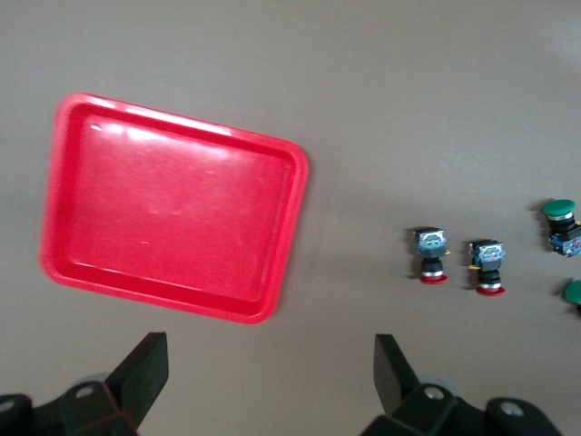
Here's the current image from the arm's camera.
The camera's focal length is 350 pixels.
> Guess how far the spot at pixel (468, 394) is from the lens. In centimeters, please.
57.1 centimeters
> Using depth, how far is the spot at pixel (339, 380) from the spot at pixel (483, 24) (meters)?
0.557 meters
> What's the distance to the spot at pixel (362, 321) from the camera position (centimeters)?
54.2 centimeters
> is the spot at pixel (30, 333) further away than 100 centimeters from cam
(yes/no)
no
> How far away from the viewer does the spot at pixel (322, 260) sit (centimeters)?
52.3 centimeters
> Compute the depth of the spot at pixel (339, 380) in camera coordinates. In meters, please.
0.559 meters
